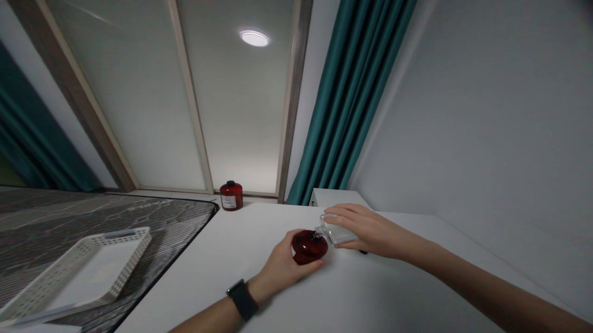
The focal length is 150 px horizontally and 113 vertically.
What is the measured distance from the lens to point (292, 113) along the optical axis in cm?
112.6

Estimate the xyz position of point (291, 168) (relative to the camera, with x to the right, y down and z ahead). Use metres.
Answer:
(-0.041, -0.002, 1.410)

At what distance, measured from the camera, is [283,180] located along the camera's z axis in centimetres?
153.6

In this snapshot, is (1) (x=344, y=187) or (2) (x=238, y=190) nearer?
(2) (x=238, y=190)

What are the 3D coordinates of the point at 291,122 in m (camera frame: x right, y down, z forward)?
(-0.038, -0.491, 1.173)

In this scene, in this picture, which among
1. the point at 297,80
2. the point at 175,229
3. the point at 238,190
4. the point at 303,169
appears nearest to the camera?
the point at 238,190

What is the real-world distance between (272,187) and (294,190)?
37.4 centimetres

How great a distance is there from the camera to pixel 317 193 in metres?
1.24

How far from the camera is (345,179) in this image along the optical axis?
134.7 cm

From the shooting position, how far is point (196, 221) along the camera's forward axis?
0.72 metres

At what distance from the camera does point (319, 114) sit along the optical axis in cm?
100.5

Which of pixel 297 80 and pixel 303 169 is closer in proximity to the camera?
pixel 297 80

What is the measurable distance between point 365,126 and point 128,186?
301.1 cm

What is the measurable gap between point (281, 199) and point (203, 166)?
995 mm

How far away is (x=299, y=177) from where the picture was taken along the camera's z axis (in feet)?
4.50

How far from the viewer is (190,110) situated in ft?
4.06

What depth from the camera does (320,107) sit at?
98.2 cm

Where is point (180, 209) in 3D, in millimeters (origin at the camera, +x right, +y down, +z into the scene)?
(-630, 296, 795)

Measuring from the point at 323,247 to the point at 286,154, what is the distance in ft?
3.64

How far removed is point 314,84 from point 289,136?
20.11 inches

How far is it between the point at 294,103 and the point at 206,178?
146.2cm

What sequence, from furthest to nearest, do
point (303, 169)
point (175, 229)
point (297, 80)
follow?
point (303, 169) > point (297, 80) > point (175, 229)
